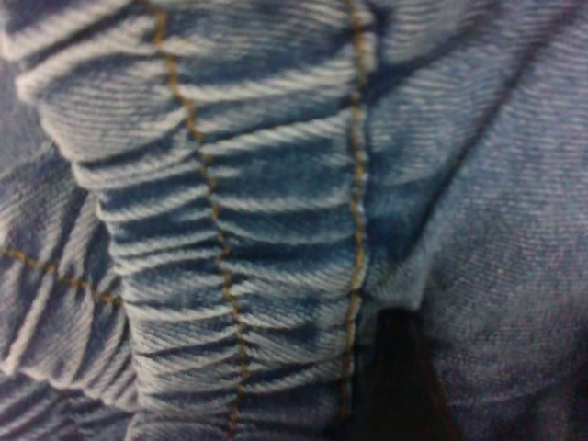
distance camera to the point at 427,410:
3in
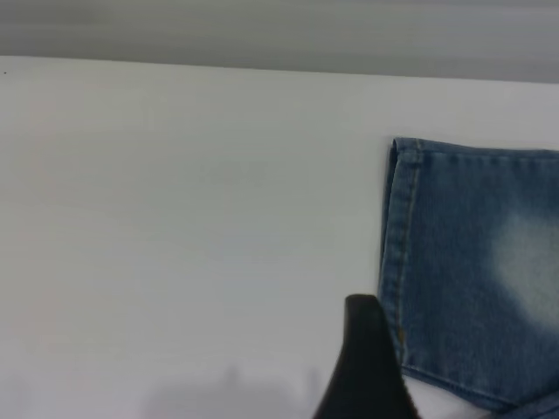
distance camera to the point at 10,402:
14in
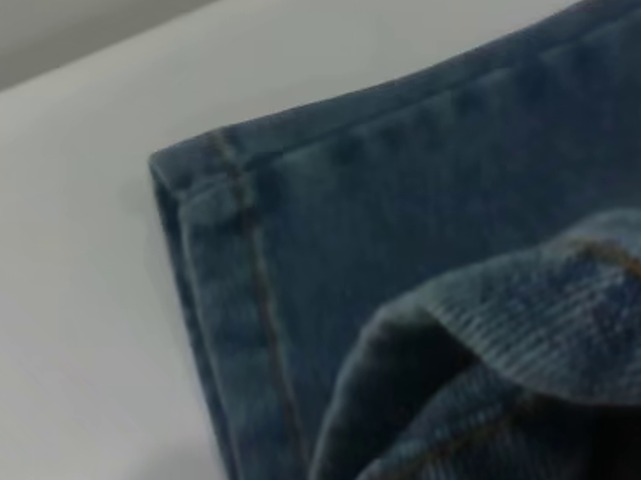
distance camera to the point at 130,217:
12in
